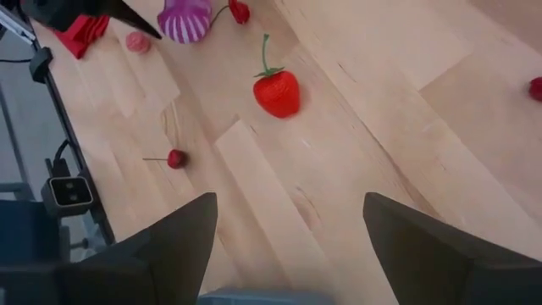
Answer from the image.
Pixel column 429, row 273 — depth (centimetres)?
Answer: 7.1 centimetres
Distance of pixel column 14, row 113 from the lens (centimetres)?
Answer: 203.6 centimetres
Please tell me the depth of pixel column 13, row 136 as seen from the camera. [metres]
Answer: 2.016 metres
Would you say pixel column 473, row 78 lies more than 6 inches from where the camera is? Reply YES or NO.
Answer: YES
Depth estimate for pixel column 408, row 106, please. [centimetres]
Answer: 21.7 centimetres
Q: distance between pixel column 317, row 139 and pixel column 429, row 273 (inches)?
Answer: 7.2 inches
